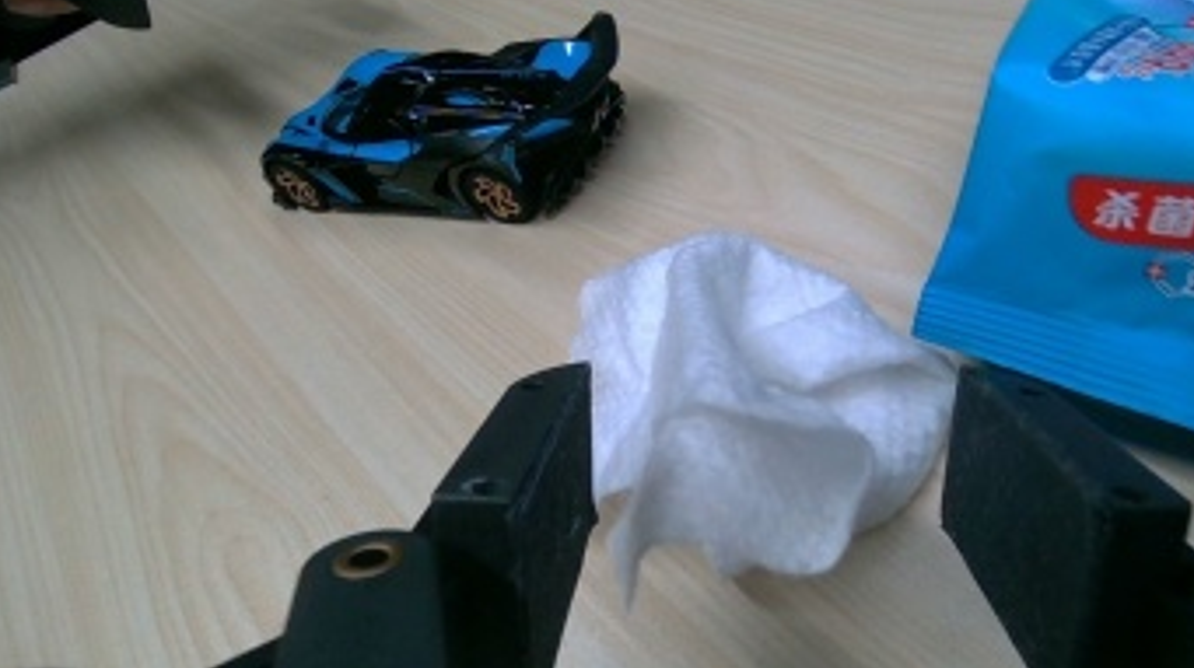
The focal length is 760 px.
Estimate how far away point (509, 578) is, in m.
0.069
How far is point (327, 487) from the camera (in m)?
0.192
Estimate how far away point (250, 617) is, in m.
0.173
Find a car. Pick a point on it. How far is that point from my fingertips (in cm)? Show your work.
Where the fingertips would meet: at (755, 407), depth ≈ 11.2 cm
Car: at (463, 134), depth ≈ 23.4 cm
Ahead = object depth − fingertip depth = 23.4 − 11.2 = 12.2 cm
Right of the fingertips ≈ -8.0 cm
Down from the fingertips ≈ -7.7 cm
Distance = √(ahead² + right² + down²) = √(12.2² + (-8.0)² + (-7.7)²) = 16.5 cm
